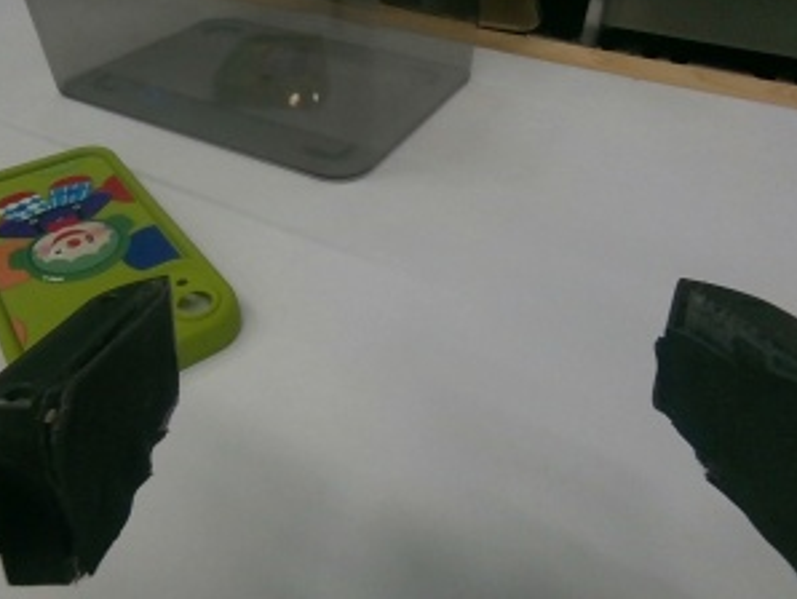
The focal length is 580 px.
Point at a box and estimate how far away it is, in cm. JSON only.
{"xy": [290, 57], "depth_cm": 25.3}
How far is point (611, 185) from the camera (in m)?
0.284
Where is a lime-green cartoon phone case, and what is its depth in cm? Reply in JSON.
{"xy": [68, 233], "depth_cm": 23.9}
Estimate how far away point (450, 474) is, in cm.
17.0
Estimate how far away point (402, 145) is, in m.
0.313
